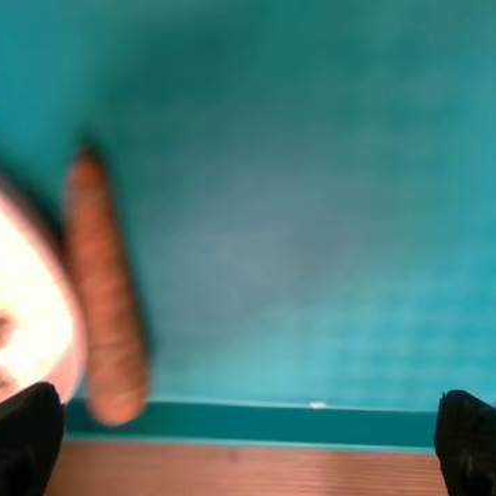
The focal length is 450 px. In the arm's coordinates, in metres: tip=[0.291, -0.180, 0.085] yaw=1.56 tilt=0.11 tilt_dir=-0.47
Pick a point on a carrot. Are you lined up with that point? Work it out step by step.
Carrot: pixel (116, 345)
Spot straight below the gripper: (260, 214)
Error right in the image ≈ -0.058 m
Error up in the image ≈ -0.053 m
Image right, in the arm's axes = (cos(yaw), sin(yaw)) = (cos(1.56), sin(1.56)) = (0.011, 1.000)
Image up, in the arm's axes = (-sin(yaw), cos(yaw)) = (-1.000, 0.011)
Move = error right · image right + error up · image up = -0.058 · (0.011, 1.000) + (-0.053) · (-1.000, 0.011) = (0.052, -0.059) m
Goal = tip + move = (0.291, -0.180) + (0.052, -0.059) = (0.343, -0.239) m
Length of the move = √(0.052² + (-0.059)²) = 0.079 m
Lined up (within 0.02 m)? 0.079 ≥ 0.02, so no
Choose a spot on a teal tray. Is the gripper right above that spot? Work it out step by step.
Teal tray: pixel (401, 167)
Spot straight below the gripper: (260, 214)
Error right in the image ≈ 0.049 m
Error up in the image ≈ 0.022 m
Image right, in the arm's axes = (cos(yaw), sin(yaw)) = (cos(1.56), sin(1.56)) = (0.011, 1.000)
Image up, in the arm's axes = (-sin(yaw), cos(yaw)) = (-1.000, 0.011)
Move = error right · image right + error up · image up = 0.049 · (0.011, 1.000) + 0.022 · (-1.000, 0.011) = (-0.021, 0.049) m
Goal = tip + move = (0.291, -0.180) + (-0.021, 0.049) = (0.270, -0.131) m
Length of the move = √((-0.021)² + 0.049²) = 0.053 m
Lined up (within 0.02 m)? 0.053 ≥ 0.02, so no
